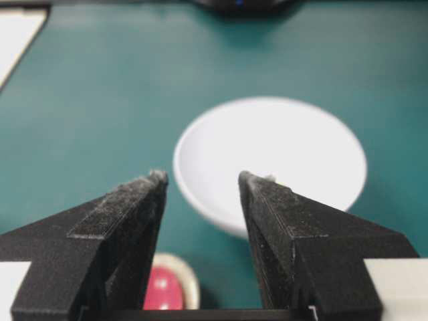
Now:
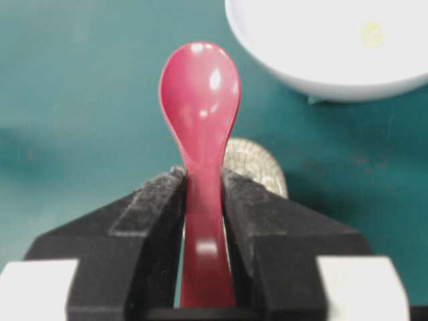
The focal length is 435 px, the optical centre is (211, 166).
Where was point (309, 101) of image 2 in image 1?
[230, 233]
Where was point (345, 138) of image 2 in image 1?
[251, 266]
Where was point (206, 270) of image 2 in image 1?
out of view
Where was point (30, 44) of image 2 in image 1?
[19, 146]
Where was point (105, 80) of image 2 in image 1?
[75, 188]
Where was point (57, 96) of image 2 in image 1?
[32, 194]
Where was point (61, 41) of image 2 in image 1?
[46, 148]
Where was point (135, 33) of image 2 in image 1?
[107, 154]
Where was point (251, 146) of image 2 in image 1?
[177, 262]
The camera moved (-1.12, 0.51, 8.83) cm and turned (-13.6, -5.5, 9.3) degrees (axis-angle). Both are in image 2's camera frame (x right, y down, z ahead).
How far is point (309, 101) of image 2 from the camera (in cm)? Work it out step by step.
Same point in image 1: (230, 233)
Lens distortion: small
Without the rotation = (230, 233) rotated by (13.6, 5.5, -9.3) degrees = (274, 122)
Disparity in x = 274 − 309 = -35 px
Pixels from centre = 274 − 211 = 63 px
Depth = (focal length × move right − pixels from centre × move ahead) / disparity = (435 × (-1.12) − 63 × 8.83) / (-35) = (-487.2 − 556.29) / (-35) = -1043.49 / (-35) = 29.8 cm
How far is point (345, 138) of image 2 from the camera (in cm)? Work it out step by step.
Same point in image 1: (251, 266)
Lens distortion: small
Without the rotation = (251, 266) rotated by (13.6, 5.5, -9.3) degrees = (299, 151)
Disparity in x = 299 − 345 = -46 px
Pixels from centre = 299 − 211 = 88 px
Depth = (focal length × move right − pixels from centre × move ahead) / disparity = (435 × (-1.12) − 88 × 8.83) / (-46) = (-487.2 − 777.04) / (-46) = -1264.24 / (-46) = 27.5 cm
